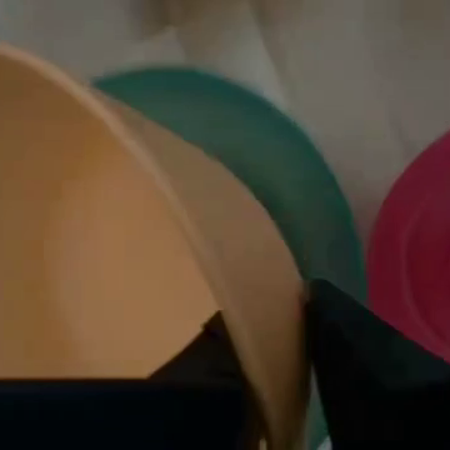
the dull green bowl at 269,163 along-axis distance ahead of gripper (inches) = 4
